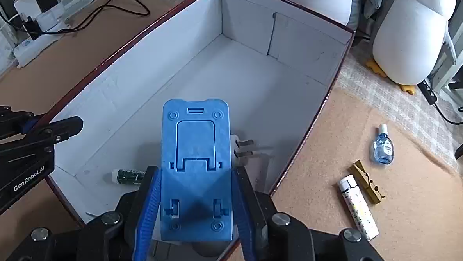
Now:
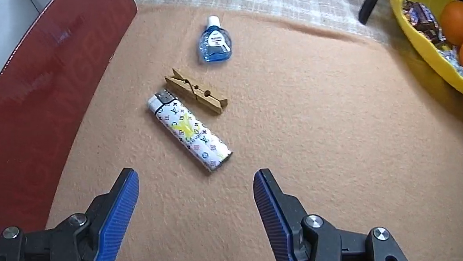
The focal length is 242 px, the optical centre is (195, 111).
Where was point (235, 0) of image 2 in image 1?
[393, 111]
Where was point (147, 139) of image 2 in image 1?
[330, 208]
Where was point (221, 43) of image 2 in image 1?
[390, 152]
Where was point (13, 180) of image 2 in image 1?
hidden
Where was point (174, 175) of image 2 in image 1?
hidden
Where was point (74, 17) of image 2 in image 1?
hidden
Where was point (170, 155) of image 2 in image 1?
[342, 224]
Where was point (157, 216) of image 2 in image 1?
out of view
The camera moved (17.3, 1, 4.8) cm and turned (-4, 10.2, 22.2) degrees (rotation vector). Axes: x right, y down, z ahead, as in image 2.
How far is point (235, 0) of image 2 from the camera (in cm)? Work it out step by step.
Same point in image 1: (393, 111)
Lens distortion: too large to triangulate
Depth ≈ 26.9 cm
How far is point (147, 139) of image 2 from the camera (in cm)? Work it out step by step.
Same point in image 1: (330, 208)
Lens distortion: too large to triangulate
Depth ≈ 19.9 cm
